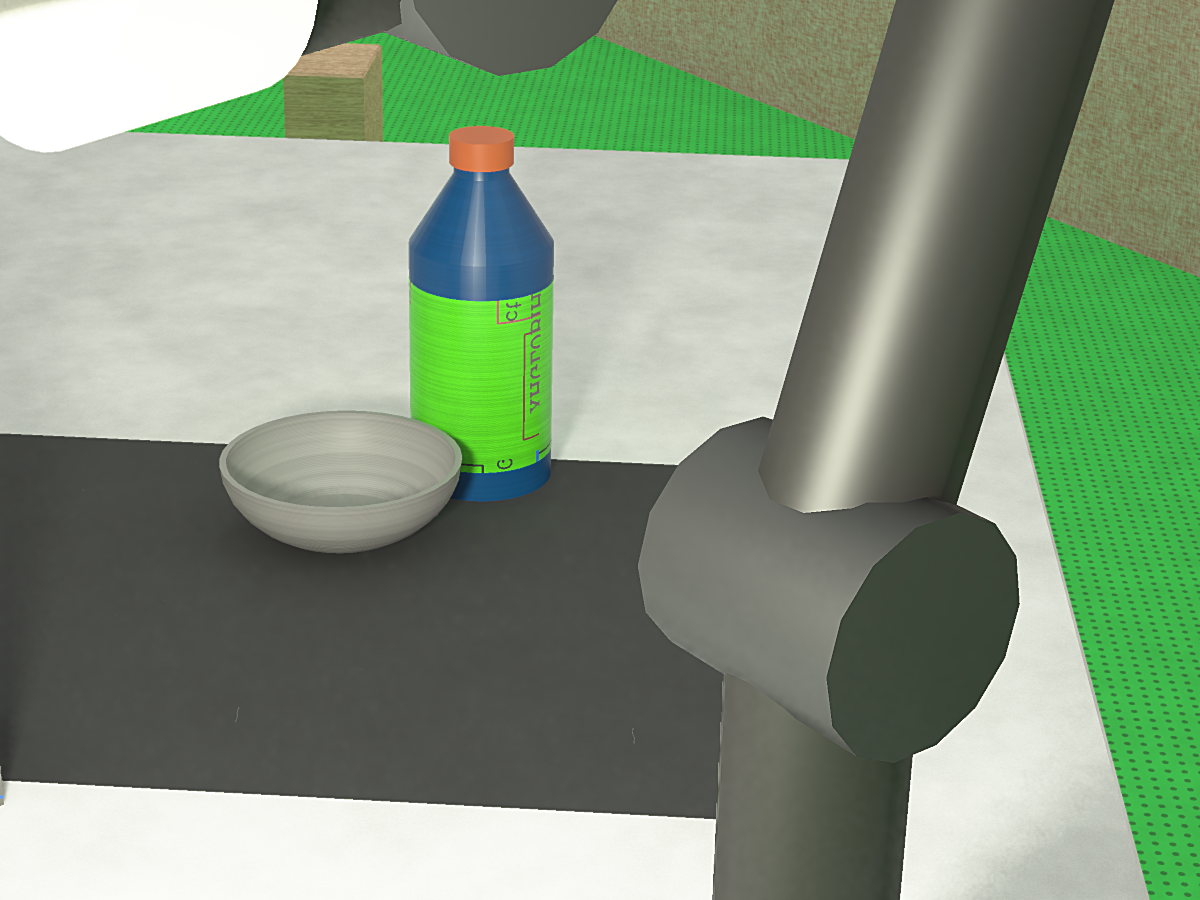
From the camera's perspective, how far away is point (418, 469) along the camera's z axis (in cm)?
112.1

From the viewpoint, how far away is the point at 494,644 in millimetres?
1001

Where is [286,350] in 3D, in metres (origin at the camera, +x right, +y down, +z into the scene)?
(-0.173, -0.055, 1.303)

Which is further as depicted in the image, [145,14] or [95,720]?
[95,720]

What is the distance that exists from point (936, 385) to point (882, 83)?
0.250 ft

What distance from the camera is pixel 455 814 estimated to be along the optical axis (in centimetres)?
88.2

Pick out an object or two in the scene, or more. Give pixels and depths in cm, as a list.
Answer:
- bottle (484, 321): 109.3 cm

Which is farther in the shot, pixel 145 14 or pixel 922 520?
pixel 922 520

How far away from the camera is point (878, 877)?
639 mm

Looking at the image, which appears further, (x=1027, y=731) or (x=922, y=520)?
(x=1027, y=731)

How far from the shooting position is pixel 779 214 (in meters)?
1.54

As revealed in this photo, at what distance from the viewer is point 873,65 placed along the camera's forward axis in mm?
4371

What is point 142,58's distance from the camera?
1.530 ft

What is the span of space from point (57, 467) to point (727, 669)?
612 mm

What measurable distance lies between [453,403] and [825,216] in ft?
1.62

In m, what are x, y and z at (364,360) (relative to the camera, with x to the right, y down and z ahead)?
(-0.129, -0.049, 1.292)

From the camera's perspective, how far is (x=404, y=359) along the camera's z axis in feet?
4.25

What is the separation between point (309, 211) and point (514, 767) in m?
0.69
